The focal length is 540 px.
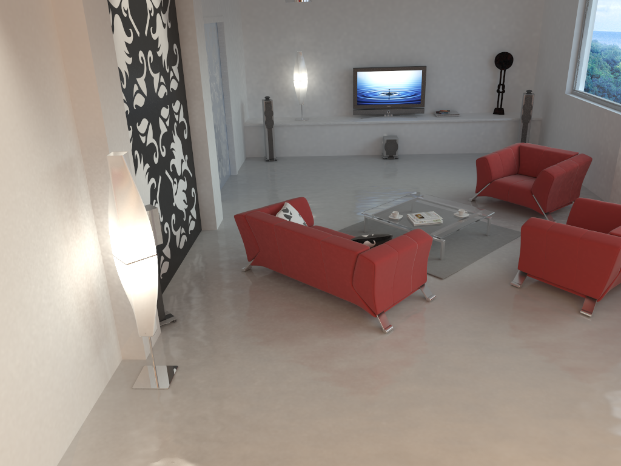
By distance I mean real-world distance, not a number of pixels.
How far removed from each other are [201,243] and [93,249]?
2671 mm

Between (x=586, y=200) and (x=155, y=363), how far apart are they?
14.9 feet

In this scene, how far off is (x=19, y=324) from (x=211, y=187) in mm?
3924

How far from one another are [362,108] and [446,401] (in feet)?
25.1

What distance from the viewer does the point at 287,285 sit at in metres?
5.52

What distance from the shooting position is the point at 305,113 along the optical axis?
10.6 m

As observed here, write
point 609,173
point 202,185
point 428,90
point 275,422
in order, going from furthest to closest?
point 428,90
point 609,173
point 202,185
point 275,422

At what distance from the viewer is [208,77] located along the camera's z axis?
6606 millimetres

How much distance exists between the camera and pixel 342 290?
483 centimetres

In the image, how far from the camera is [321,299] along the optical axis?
5.23 metres

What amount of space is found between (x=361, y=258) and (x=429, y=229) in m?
1.84

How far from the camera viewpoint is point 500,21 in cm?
982

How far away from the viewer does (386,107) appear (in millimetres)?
10264

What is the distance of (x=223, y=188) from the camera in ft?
28.3

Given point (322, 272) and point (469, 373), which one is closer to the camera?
point (469, 373)

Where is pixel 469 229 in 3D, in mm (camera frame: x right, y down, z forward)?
(1982, -49, 6722)

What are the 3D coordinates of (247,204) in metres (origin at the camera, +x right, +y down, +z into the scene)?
(-0.93, -0.41, 7.86)

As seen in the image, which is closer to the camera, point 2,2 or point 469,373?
point 2,2

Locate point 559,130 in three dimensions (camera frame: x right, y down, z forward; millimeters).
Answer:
(4194, -1732, 9060)

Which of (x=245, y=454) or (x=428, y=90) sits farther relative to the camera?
(x=428, y=90)

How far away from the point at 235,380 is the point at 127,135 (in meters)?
2.04

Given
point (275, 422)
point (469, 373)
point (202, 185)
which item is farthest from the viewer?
point (202, 185)

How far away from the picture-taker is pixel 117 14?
441 cm
